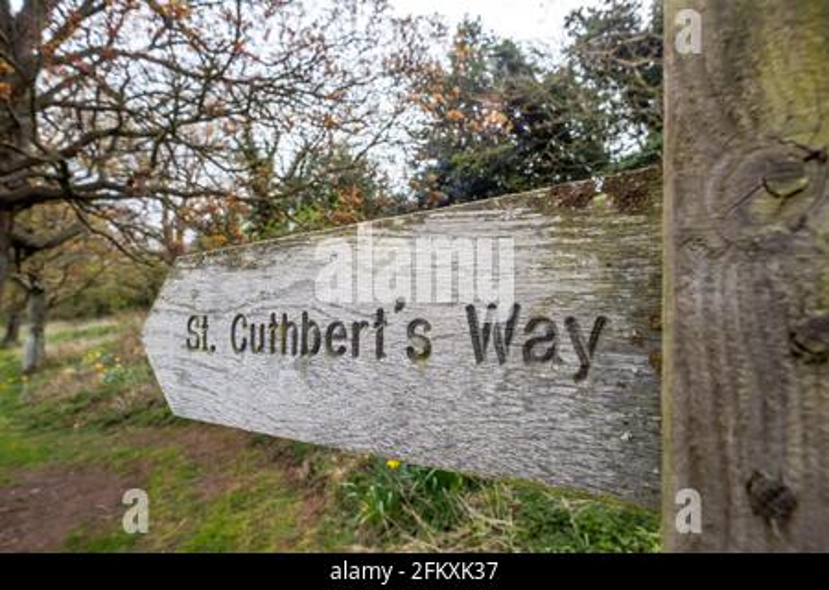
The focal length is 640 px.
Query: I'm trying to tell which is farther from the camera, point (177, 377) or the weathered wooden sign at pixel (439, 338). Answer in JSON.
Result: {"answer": "point (177, 377)"}
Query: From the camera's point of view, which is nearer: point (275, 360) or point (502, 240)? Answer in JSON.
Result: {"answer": "point (502, 240)"}
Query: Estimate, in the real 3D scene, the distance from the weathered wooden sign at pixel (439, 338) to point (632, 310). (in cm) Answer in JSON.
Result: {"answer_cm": 14.2}
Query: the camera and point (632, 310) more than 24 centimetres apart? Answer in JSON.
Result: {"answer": true}
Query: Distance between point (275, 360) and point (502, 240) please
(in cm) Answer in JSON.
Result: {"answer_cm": 24.4}
